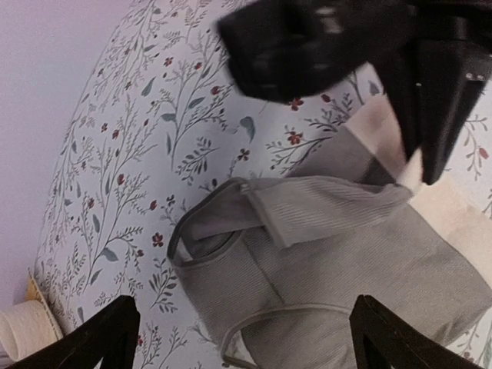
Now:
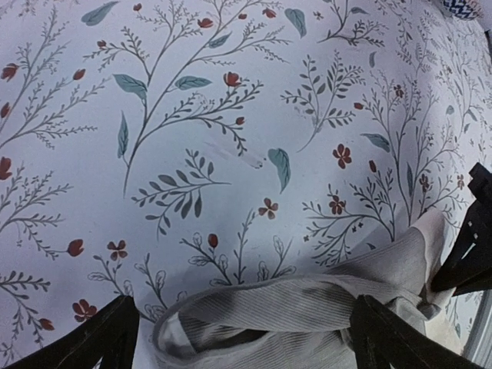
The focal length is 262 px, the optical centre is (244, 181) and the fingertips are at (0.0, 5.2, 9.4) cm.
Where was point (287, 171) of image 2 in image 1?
[252, 128]
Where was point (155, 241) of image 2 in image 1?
[187, 190]
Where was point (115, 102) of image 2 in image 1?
[163, 128]
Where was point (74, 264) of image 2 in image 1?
[152, 215]
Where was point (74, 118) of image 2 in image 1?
[147, 144]
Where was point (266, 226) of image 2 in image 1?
[243, 166]
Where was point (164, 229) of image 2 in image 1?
[191, 183]
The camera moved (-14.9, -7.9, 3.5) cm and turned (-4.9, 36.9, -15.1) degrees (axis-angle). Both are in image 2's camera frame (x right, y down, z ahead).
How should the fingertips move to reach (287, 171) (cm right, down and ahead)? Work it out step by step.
Same point in image 1: (252, 128)
Lens distortion: small
With the camera's turn undone = (252, 128) rotated by (4.9, -36.9, 15.1) degrees = (82, 69)
Shift in x = 82 - 287 = -205 px
Pixels from centre = 82 - 244 = -162 px
Depth = (focal length · move right - pixels from centre · move ahead) / shift = (262 · (-14.9) - (-162) · 3.5) / (-205) = (-3903.8 - (-567)) / (-205) = -3336.8 / (-205) = 16.3 cm
Right of the camera = (x - centre x) · depth / focal length = (287 - 244) · 16.3 / 262 = 2.7 cm
Down from the camera = (y - centre y) · depth / focal length = (171 - 181) · 16.3 / 262 = -0.6 cm
From the fingertips = (right, down, depth) - fingertips = (2.7, -0.6, 16.3) - (0.0, 5.2, 9.4) = (2.7, -5.8, 6.9) cm
Is that point where the fingertips would close? no
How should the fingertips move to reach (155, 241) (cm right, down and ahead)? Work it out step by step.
Same point in image 1: (187, 190)
Lens distortion: small
With the camera's turn undone = (187, 190) rotated by (4.9, -36.9, 15.1) degrees = (-54, 113)
Shift in x = -54 - 155 = -209 px
Pixels from centre = -54 - 244 = -298 px
Depth = (focal length · move right - pixels from centre · move ahead) / shift = (262 · (-14.9) - (-298) · 3.5) / (-209) = (-3903.8 - (-1043)) / (-209) = -2860.8 / (-209) = 13.7 cm
Right of the camera ≈ -4.9 cm
Down from the camera ≈ 3.4 cm
From the fingertips = (right, down, depth) - fingertips = (-4.9, 3.4, 13.7) - (0.0, 5.2, 9.4) = (-4.9, -1.8, 4.3) cm
Is that point where the fingertips would close? no
